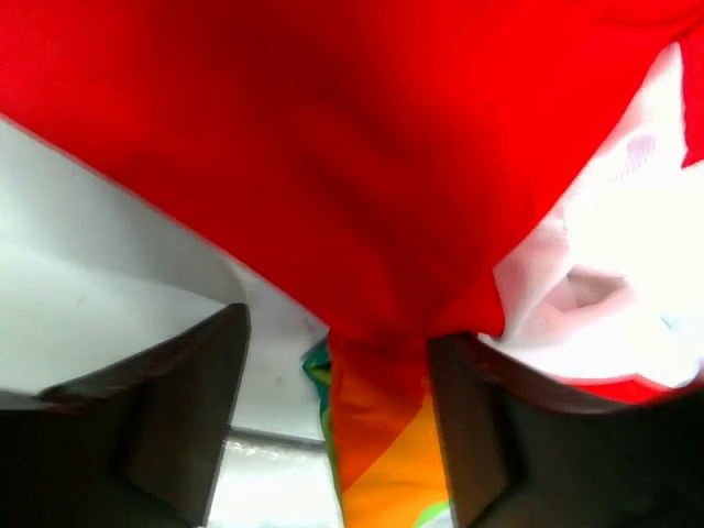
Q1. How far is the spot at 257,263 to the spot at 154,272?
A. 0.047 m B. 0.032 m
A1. B

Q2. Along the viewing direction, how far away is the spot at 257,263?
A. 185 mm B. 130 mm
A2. B

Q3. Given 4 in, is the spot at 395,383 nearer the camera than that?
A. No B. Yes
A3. A

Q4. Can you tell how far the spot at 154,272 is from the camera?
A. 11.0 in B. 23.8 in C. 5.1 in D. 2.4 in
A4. C

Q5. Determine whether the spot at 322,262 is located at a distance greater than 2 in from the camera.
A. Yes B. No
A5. A

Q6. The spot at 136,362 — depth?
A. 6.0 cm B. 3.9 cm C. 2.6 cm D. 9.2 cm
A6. D

